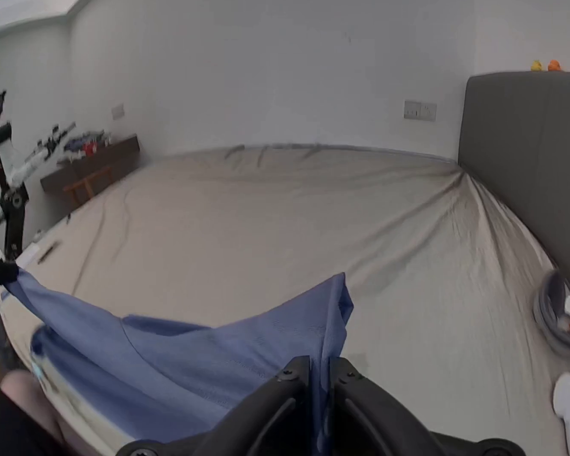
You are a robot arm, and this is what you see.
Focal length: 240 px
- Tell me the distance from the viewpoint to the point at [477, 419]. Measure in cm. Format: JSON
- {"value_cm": 16.0}
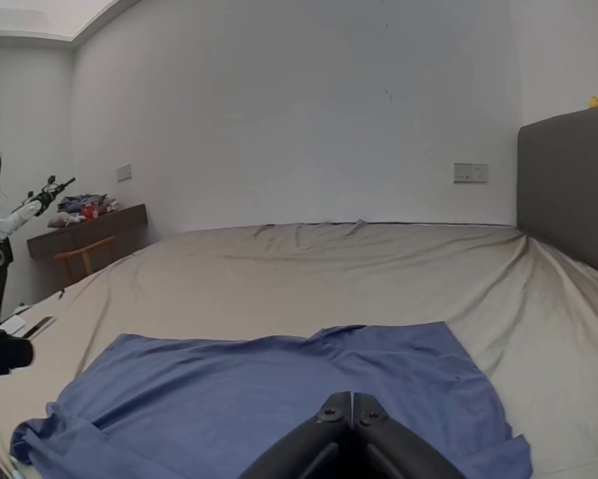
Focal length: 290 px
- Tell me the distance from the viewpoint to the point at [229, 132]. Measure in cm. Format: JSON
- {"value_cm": 152.7}
